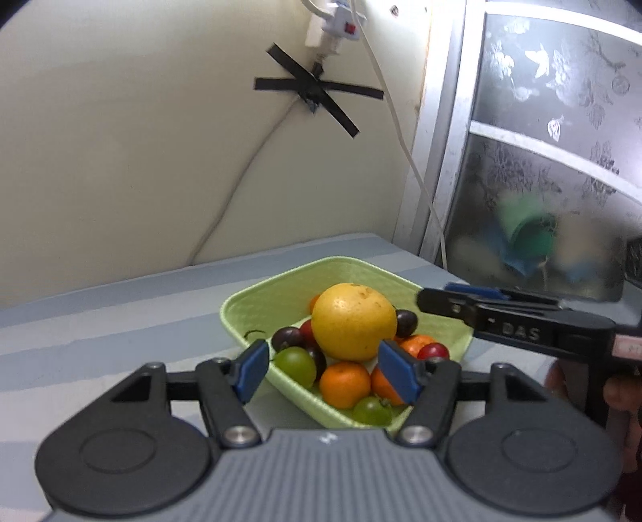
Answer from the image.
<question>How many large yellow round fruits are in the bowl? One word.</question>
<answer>One</answer>
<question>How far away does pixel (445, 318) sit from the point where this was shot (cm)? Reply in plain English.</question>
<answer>By my estimate, pixel (445, 318) is 26.4 centimetres from the camera.</answer>
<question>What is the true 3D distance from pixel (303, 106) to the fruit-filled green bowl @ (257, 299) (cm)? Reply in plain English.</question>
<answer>distance from pixel (303, 106) to the fruit-filled green bowl @ (257, 299) is roughly 29.7 centimetres</answer>
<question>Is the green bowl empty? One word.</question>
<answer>No</answer>
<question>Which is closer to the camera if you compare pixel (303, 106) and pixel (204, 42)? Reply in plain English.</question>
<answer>Comparing how far pixel (303, 106) and pixel (204, 42) are from the camera, the nearer is pixel (204, 42).</answer>
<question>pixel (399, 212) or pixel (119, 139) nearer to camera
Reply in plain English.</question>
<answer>Between pixel (399, 212) and pixel (119, 139), the one closer to the camera is pixel (119, 139).</answer>
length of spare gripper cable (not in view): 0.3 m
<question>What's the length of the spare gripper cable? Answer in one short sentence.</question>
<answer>The spare gripper cable is 0.3 m long.</answer>
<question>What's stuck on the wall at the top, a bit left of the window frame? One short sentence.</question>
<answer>It's black tape holding a cable to the wall.</answer>
